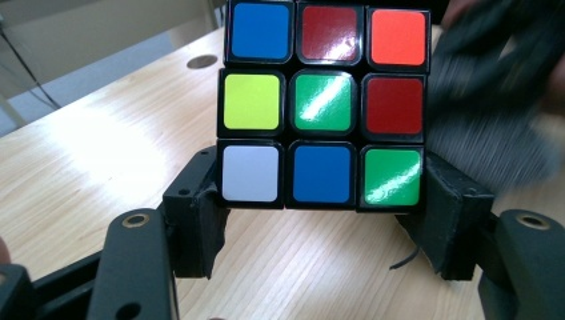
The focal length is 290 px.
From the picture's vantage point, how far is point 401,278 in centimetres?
18.0

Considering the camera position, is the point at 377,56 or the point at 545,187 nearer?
the point at 377,56

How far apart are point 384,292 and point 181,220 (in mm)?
149

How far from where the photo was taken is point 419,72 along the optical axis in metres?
0.083

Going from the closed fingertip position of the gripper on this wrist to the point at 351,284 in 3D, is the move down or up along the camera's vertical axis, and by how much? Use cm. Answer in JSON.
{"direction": "down", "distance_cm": 7.1}

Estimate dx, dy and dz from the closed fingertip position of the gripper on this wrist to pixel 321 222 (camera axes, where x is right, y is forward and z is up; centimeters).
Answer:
(2.0, 10.3, -3.9)

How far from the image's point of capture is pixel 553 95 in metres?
0.134

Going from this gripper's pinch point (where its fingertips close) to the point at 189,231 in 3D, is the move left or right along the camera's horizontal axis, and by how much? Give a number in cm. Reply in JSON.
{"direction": "left", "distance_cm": 3.3}

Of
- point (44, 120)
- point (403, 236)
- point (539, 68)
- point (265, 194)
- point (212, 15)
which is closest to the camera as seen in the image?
point (265, 194)

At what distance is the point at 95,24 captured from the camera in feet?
4.346

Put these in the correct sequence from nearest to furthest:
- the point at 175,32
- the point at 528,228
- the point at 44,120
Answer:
the point at 528,228 < the point at 44,120 < the point at 175,32

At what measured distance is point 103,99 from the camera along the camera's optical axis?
15.81 inches

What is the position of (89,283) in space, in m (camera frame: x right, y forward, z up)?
(-0.044, 0.065, -0.028)

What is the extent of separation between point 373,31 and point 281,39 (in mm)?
26

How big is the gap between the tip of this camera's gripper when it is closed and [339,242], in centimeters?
10.7

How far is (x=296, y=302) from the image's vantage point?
177 millimetres

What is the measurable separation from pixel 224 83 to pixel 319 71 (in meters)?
0.028

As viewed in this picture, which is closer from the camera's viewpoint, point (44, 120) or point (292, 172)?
point (292, 172)

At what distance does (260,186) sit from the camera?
0.084 m

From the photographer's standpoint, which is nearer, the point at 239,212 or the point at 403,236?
the point at 403,236

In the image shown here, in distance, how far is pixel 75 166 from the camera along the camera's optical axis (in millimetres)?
299

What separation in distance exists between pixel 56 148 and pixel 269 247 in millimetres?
286

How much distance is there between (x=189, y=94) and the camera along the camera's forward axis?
38.5cm

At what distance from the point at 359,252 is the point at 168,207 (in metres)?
0.155

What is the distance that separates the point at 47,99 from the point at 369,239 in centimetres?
161.4

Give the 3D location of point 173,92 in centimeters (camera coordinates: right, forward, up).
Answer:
(-14.7, 39.2, 9.1)

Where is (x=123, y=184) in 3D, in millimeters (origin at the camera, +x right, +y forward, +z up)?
(-149, 271, -23)
